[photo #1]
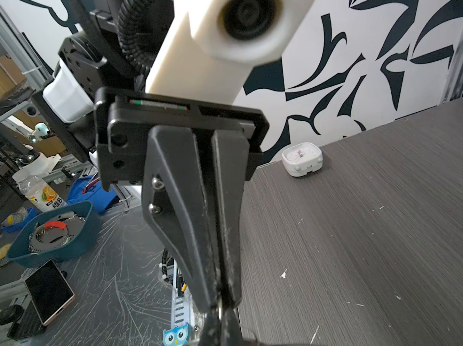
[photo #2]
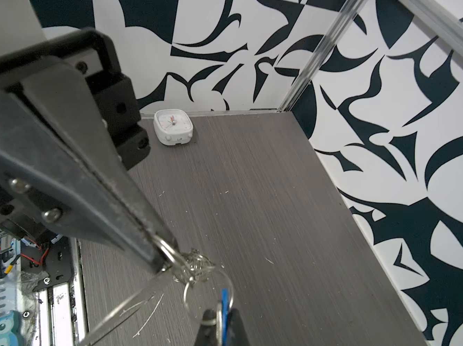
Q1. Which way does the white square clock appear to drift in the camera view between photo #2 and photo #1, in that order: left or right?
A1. right

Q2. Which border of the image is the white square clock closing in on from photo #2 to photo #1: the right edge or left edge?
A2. right edge

